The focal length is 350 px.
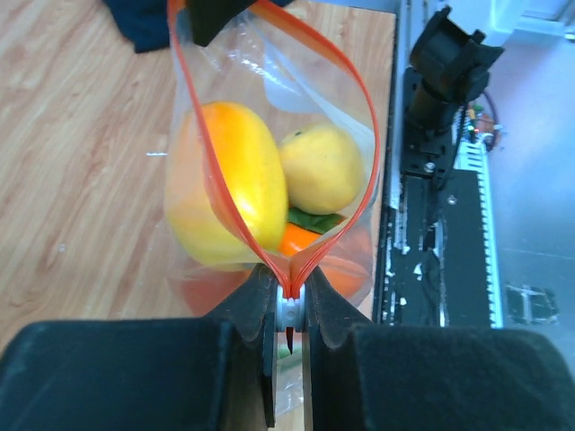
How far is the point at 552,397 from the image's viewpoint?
0.102 feet

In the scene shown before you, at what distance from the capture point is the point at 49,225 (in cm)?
40.1

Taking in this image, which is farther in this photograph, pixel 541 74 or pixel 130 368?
pixel 541 74

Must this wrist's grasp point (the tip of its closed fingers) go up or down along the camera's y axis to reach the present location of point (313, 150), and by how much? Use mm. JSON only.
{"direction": "up", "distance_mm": 59}

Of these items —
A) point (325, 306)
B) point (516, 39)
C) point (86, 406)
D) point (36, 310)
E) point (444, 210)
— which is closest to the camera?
point (86, 406)

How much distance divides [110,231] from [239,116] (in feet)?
0.948

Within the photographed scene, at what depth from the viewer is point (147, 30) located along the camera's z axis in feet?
1.729

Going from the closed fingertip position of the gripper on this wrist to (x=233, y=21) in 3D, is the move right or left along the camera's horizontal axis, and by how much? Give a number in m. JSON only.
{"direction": "left", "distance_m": 0.039}

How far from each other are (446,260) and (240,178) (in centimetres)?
31.9

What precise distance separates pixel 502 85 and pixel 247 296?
23.76 inches

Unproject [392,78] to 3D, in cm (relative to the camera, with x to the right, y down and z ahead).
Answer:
(15.5, -21.9, 54.6)

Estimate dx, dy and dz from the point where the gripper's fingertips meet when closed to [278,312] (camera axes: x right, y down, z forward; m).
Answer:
(-0.003, 0.004, -0.065)

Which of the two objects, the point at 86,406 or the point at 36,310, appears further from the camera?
the point at 36,310

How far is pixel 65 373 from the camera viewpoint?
0.031 m

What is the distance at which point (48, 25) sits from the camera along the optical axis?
554 mm

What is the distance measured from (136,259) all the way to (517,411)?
0.409m

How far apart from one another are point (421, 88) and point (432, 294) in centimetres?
25.4

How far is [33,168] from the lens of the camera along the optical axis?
435 mm

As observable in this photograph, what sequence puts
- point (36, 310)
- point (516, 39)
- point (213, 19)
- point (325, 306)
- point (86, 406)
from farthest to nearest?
1. point (516, 39)
2. point (36, 310)
3. point (213, 19)
4. point (325, 306)
5. point (86, 406)

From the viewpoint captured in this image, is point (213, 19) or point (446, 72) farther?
point (446, 72)

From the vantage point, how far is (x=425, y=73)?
40.0 centimetres

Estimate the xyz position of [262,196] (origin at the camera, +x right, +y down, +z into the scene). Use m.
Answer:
(-0.014, -0.011, 0.167)

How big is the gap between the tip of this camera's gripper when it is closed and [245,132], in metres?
0.076

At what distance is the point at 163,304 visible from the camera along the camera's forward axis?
368 mm

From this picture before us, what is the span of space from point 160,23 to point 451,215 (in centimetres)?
50.1

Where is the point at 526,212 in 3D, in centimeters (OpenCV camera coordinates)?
(29.5, -0.8, 43.9)

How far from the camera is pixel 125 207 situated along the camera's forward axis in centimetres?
41.6
